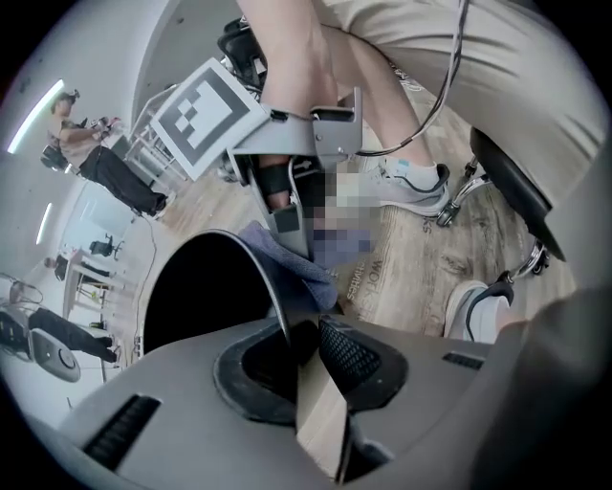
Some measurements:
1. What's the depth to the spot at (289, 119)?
Approximately 74 mm.
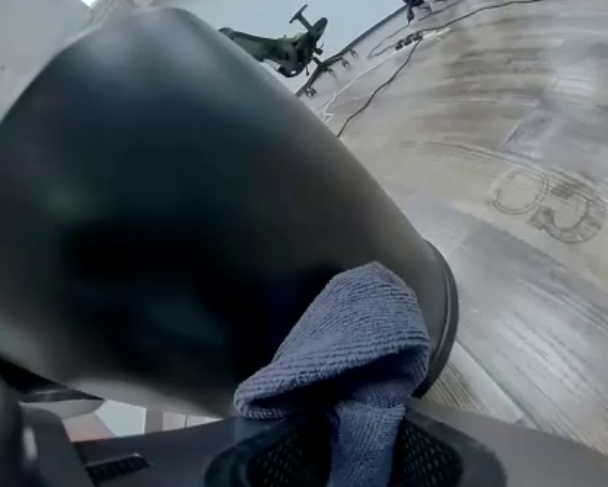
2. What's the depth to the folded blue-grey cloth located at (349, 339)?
Approximately 65 mm.
